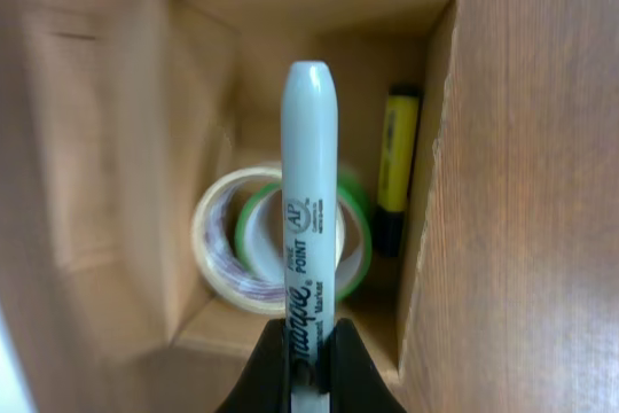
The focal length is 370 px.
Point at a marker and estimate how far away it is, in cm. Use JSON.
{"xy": [312, 195], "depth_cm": 7.7}
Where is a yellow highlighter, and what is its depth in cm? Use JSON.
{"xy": [398, 150], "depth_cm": 24.5}
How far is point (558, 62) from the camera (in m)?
0.229
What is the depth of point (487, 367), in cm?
29.4
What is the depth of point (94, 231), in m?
0.320
